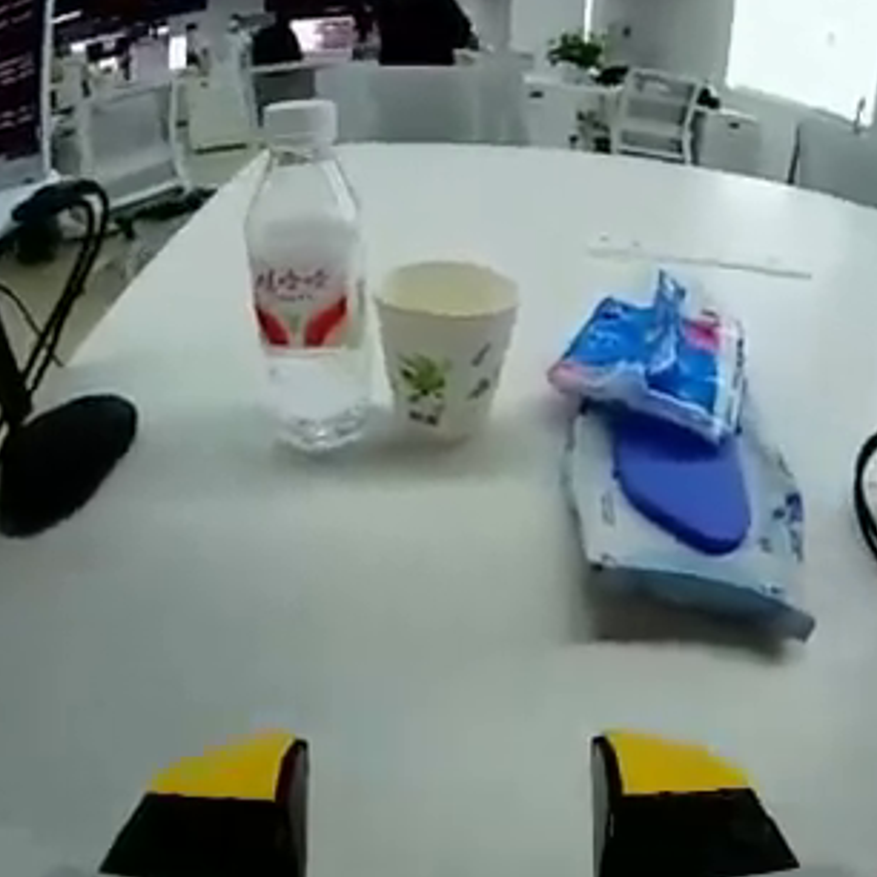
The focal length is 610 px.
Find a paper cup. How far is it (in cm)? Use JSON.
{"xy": [448, 345], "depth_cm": 27.9}
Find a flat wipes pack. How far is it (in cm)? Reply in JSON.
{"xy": [683, 511], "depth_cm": 27.5}
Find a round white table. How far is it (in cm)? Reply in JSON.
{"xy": [376, 654], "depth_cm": 22.8}
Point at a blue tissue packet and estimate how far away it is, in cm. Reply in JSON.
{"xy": [657, 359], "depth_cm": 31.8}
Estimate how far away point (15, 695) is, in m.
0.194
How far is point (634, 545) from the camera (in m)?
0.260
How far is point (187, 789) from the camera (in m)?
0.083
